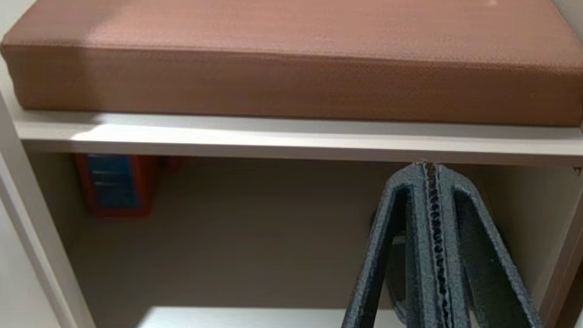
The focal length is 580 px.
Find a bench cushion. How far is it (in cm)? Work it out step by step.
Pixel: (216, 22)
Endpoints: (22, 16), (573, 34)
Span in the image = √((573 - 22)² + (34 - 16)²) = 551 px
Real span ≈ 66.8 cm
Distance from the camera = focal length × real span / span in the image = 580 × 66.8 / 551 = 70.3 cm
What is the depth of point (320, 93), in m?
0.677
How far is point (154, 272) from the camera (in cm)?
98.0
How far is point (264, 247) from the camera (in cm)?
103.7
